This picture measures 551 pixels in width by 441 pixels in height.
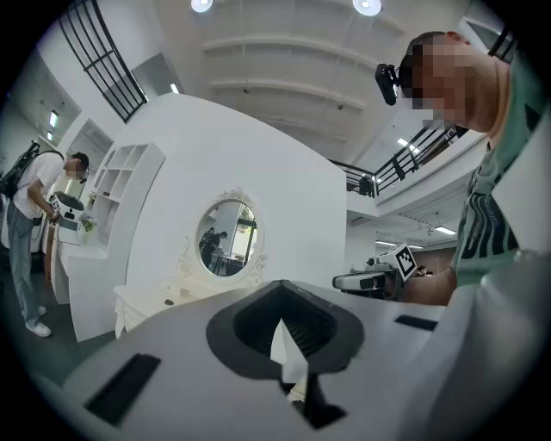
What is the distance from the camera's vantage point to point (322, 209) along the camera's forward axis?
1.017 metres

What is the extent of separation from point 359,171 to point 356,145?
1.356 m

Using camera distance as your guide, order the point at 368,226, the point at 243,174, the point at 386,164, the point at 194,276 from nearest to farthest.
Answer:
the point at 194,276 < the point at 243,174 < the point at 386,164 < the point at 368,226

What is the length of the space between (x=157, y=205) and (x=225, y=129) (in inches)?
41.32

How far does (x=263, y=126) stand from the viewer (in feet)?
4.121

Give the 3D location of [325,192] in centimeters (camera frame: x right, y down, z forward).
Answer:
(41.3, -22.4, 106.4)

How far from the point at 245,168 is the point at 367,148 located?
14.867 ft

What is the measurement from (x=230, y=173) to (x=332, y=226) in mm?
959

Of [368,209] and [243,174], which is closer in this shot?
[243,174]

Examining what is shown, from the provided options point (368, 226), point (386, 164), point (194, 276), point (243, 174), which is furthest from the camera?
point (368, 226)

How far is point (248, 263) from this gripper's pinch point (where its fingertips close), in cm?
79.6

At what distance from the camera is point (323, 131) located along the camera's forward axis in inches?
157.13

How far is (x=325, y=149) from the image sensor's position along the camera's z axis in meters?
4.459

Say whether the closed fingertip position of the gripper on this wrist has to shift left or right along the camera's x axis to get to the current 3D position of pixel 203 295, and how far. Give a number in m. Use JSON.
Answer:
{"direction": "left", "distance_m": 0.483}

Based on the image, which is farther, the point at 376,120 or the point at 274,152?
the point at 376,120

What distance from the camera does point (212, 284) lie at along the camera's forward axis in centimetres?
79.5

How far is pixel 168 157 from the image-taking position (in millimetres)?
1098

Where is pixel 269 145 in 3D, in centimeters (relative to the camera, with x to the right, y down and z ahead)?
(-8.4, -71.8, 116.8)

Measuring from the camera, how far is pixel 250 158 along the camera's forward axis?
1106mm

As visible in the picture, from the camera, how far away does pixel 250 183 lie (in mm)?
1031

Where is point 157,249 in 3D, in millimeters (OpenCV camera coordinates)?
(-982, 254, 830)

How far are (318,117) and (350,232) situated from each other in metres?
3.941

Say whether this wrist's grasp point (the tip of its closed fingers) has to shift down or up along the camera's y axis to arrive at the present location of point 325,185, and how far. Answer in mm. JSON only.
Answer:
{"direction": "up", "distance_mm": 342}

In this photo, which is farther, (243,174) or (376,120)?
(376,120)

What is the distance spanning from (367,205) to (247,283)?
10.639 ft

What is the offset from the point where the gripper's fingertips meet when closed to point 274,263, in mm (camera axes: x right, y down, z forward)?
(-32, 261, 774)

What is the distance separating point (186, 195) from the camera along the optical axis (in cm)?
97.2
